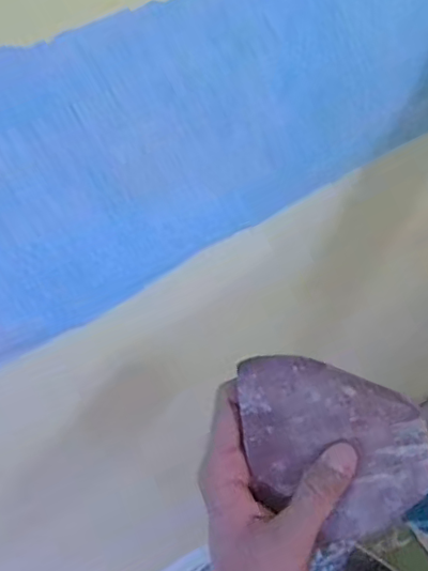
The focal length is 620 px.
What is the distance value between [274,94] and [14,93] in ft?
0.367

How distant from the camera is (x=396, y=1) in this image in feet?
0.889

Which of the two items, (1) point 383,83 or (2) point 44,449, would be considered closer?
(1) point 383,83

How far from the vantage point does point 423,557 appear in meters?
1.417

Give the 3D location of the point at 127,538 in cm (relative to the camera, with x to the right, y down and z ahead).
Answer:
(-19.4, 58.4, 143.0)

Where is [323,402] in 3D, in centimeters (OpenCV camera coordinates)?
(5.9, 6.3, 32.3)

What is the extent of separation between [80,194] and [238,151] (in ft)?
0.254

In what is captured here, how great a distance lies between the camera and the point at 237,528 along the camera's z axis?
1.034 ft

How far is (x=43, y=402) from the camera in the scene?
132.4cm

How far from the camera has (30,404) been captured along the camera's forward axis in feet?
4.255

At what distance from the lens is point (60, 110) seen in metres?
0.231

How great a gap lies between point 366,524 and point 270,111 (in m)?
0.218

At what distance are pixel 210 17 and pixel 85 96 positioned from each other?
0.174ft

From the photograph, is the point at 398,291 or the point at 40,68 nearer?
the point at 40,68

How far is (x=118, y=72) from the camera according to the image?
0.752ft

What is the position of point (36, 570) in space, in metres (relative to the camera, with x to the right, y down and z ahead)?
(-0.351, 0.575, 1.265)

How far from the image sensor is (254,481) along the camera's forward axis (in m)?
0.329

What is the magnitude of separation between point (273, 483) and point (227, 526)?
33mm

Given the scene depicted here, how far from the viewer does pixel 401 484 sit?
318 millimetres

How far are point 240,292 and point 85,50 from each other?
1.001 m

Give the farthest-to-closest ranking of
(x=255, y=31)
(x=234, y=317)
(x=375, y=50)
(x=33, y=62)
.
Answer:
(x=234, y=317)
(x=375, y=50)
(x=255, y=31)
(x=33, y=62)

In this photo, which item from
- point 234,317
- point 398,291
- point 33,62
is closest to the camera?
point 33,62
